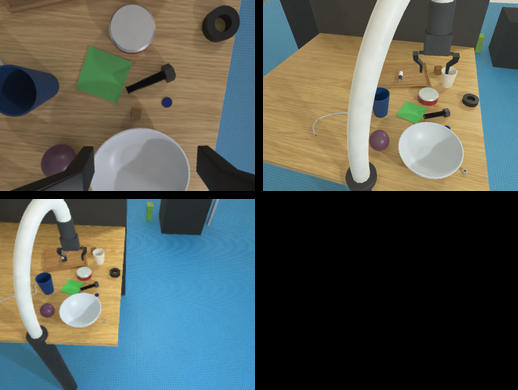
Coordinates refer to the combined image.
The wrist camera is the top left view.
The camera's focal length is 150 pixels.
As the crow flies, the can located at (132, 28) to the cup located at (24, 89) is 0.23 m.
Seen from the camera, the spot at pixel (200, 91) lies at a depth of 0.33 m.
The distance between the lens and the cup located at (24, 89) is 0.29 m.
